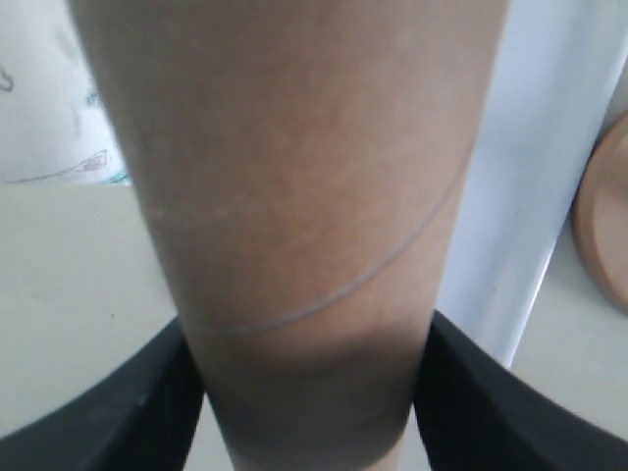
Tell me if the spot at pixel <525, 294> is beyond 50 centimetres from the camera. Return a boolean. False
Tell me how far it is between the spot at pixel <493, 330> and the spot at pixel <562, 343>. About 3.7 centimetres
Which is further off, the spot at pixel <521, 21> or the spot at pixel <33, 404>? The spot at pixel <33, 404>
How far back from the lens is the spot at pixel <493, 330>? About 26.8 centimetres
